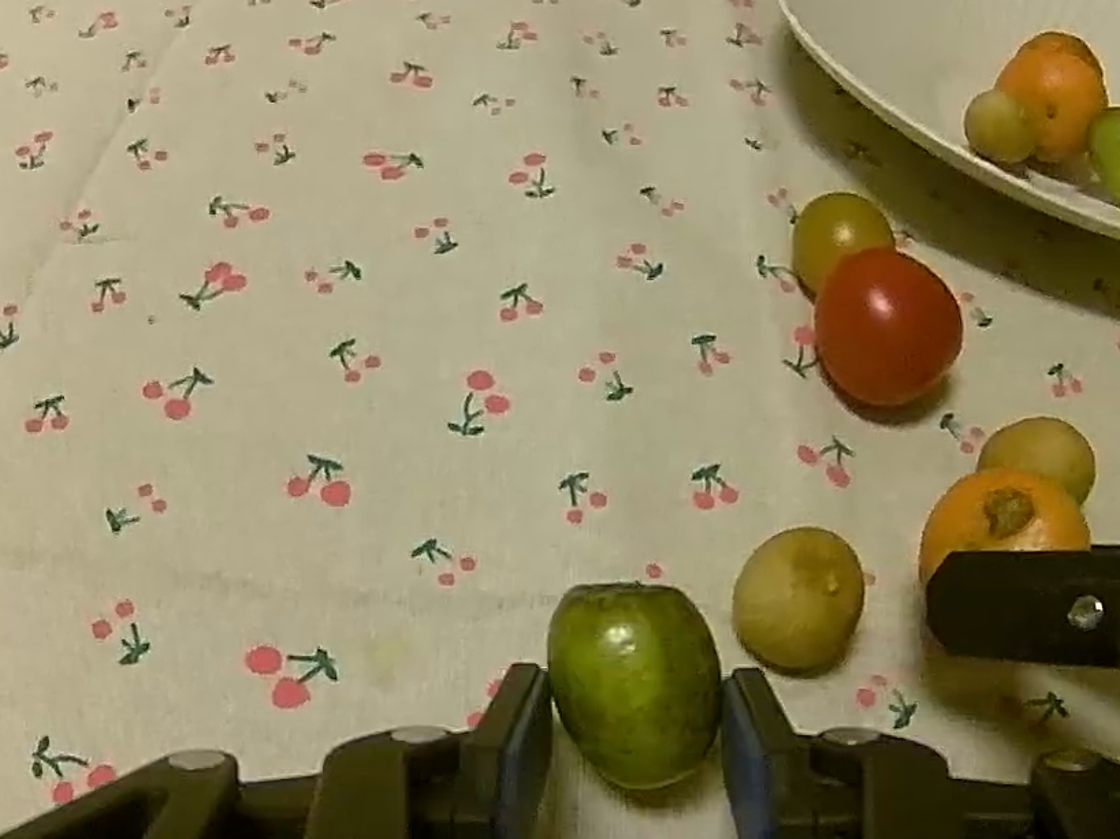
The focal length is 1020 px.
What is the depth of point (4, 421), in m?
0.200
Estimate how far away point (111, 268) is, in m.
0.234
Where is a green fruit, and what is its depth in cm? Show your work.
Pixel: (632, 657)
Edges: (633, 584), (633, 790)
Span in the image = 790 - 584 = 206 px
Real span ~ 3.2 cm
Depth = focal length * real span / span in the image = 1020 * 3.2 / 206 = 15.8 cm
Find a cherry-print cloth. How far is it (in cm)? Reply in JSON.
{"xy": [130, 350], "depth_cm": 21.9}
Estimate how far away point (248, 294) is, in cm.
23.7
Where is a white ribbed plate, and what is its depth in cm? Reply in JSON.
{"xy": [912, 17], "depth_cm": 36.5}
